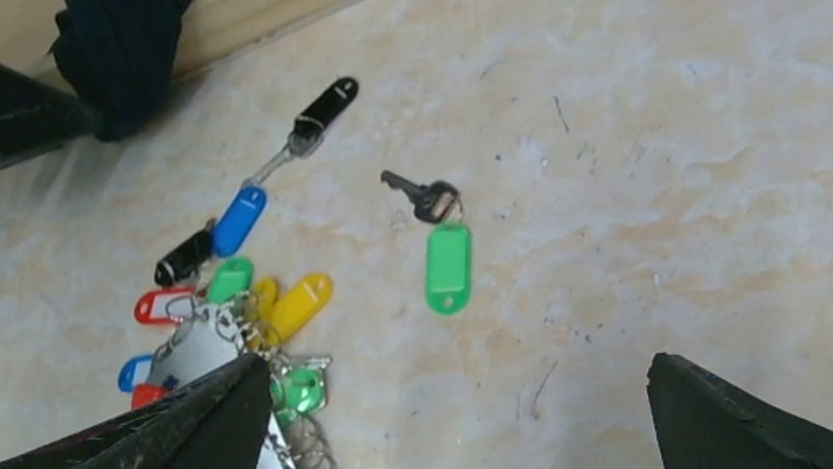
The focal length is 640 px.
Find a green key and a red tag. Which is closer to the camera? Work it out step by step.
Green key: pixel (449, 259), depth ≈ 31.8 cm
Red tag: pixel (159, 308), depth ≈ 37.8 cm
Comparison: 31.8 < 37.8
Closer: green key
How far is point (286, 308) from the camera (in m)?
0.346
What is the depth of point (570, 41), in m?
0.341
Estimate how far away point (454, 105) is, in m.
0.356
